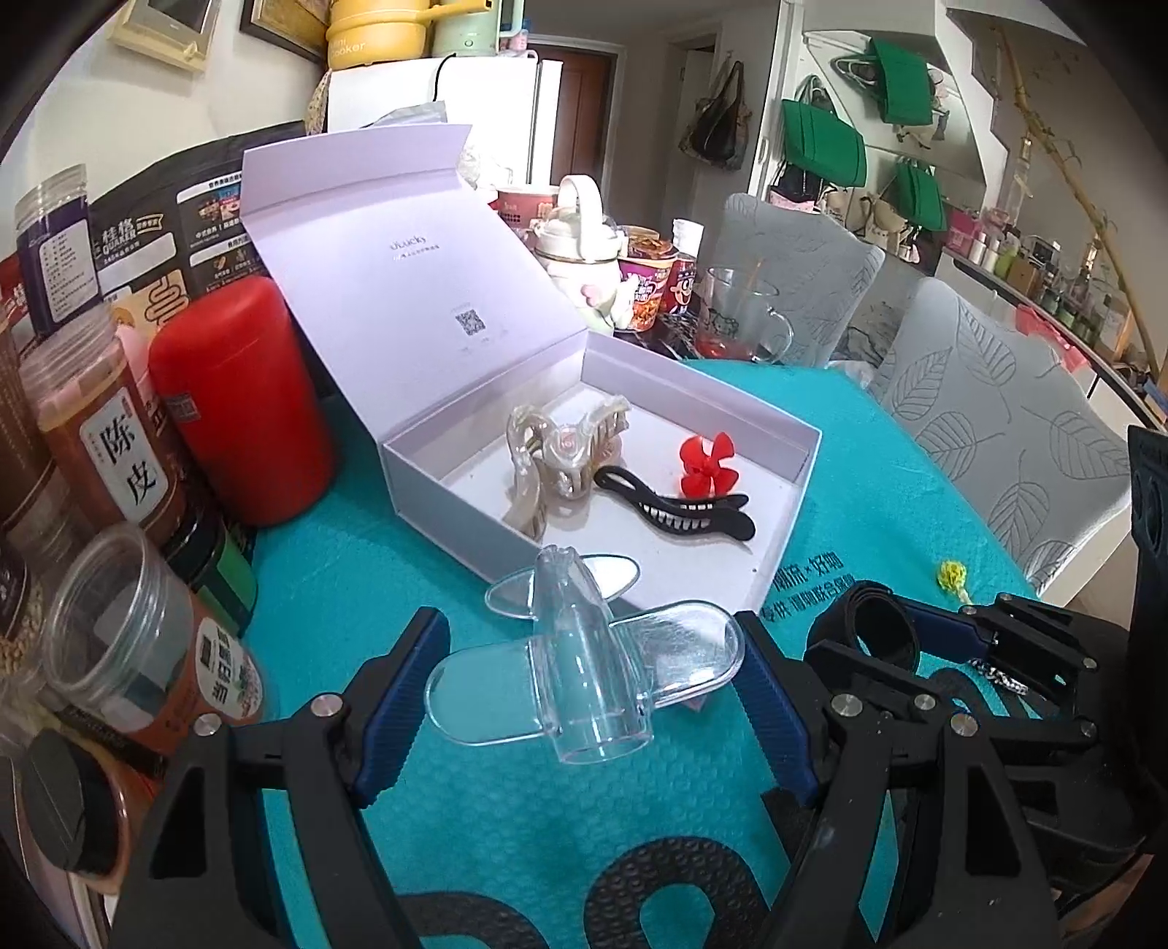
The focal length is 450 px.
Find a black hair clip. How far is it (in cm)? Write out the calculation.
Location: (675, 515)
Opposite edges: (618, 494), (754, 524)
Size in pixels = √((754 − 618)² + (524 − 494)²) = 139 px
Actual size ≈ 9.4 cm
Depth = focal length × actual size ÷ size in pixels = 450 × 9.4 ÷ 139 = 30.4 cm
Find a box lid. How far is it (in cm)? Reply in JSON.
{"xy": [407, 285], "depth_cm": 27.9}
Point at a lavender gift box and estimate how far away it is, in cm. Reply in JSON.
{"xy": [439, 328], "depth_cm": 28.5}
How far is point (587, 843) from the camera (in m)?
0.15
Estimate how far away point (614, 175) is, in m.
2.96
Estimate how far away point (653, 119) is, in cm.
230.4
